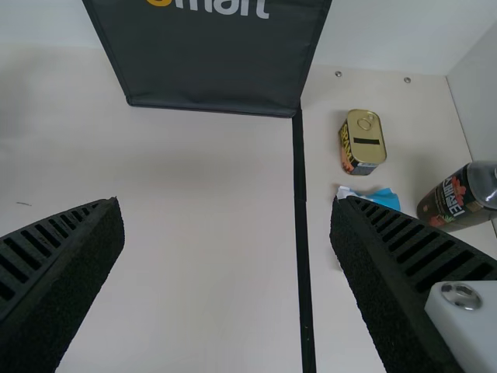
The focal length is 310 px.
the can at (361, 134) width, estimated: 0.063 m
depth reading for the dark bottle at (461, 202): 0.383 m
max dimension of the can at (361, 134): 0.106 m
